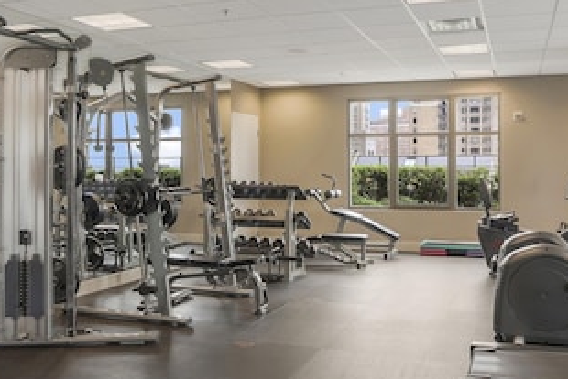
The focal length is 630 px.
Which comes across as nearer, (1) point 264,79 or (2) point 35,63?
(2) point 35,63

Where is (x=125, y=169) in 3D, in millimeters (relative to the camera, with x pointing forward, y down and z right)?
(6242, -200, -1533)

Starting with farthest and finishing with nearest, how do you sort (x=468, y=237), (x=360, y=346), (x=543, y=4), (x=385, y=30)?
(x=468, y=237) > (x=385, y=30) > (x=543, y=4) > (x=360, y=346)

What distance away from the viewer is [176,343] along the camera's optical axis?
4.47 m

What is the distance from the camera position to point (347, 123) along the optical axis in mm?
10908

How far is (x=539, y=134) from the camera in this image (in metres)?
9.79

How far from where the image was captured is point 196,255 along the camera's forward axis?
19.4 ft

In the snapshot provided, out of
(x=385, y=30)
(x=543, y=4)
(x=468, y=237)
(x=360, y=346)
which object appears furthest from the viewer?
(x=468, y=237)

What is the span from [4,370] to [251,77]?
699 centimetres

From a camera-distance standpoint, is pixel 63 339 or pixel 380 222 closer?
pixel 63 339

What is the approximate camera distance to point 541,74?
9682 millimetres

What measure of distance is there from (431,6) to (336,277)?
10.5 feet

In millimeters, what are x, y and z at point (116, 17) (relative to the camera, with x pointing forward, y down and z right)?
(6366, -1717, -1659)

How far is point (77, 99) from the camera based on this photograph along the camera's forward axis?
4.67m

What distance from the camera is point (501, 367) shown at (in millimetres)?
3036

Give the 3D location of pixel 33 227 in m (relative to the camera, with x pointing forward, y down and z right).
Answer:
(4.33, 0.25, -1.67)

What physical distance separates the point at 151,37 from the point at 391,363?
483 centimetres

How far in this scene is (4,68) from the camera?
431 centimetres

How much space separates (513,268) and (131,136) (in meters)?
3.92

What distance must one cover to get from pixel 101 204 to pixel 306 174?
4704 mm

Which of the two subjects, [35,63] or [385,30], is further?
[385,30]

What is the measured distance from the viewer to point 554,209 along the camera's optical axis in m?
9.71

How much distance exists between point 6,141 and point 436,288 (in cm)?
434
